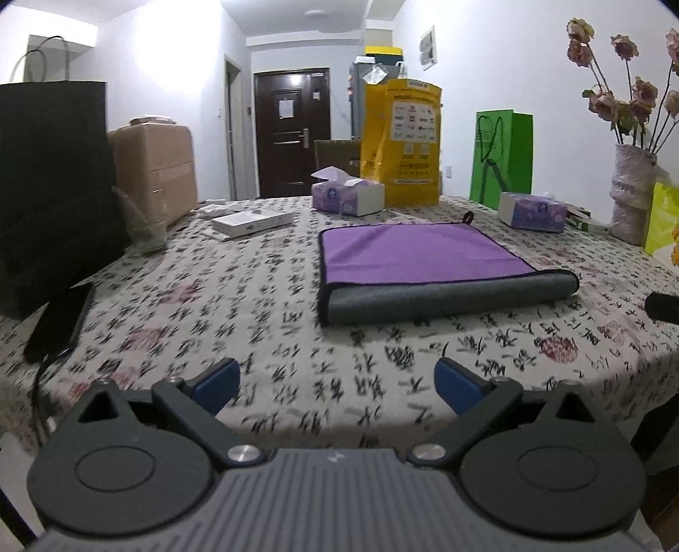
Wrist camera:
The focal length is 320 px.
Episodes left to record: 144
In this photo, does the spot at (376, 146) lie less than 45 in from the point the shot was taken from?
yes

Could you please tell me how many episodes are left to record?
144 episodes

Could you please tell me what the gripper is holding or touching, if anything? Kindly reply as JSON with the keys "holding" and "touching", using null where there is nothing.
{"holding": null, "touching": null}

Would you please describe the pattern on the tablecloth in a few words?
Floral and leafy print

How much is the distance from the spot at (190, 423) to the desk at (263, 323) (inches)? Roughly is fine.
9 in

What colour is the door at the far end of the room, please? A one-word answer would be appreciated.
Brown

